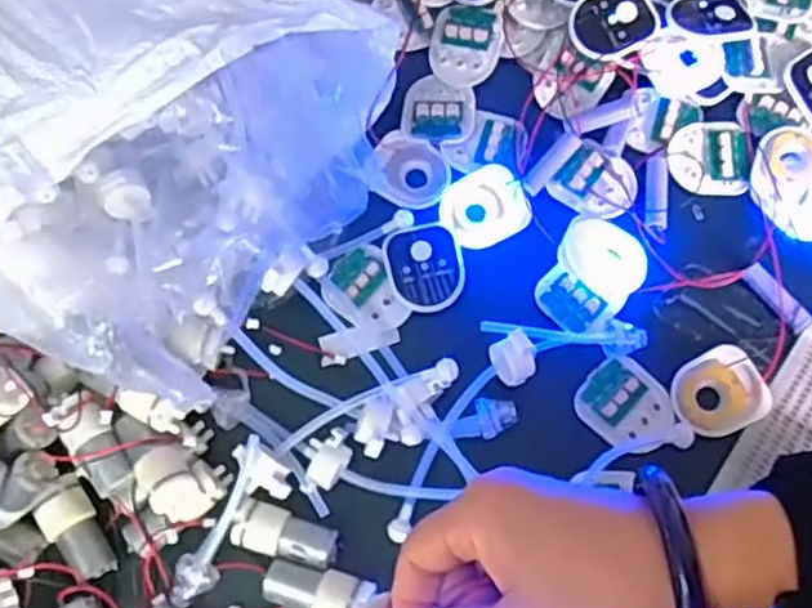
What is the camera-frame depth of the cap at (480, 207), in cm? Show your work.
Opposite edges: (440, 223), (520, 183)
Real size parallel to the image plane: about 5.9 cm
Size in pixels = sqrt((520 - 440)^2 + (223 - 183)^2) = 89 px
Focal length: about 830 px
Distance = focal length * real size / size in pixels = 830 * 5.9 / 89 = 55.0 cm
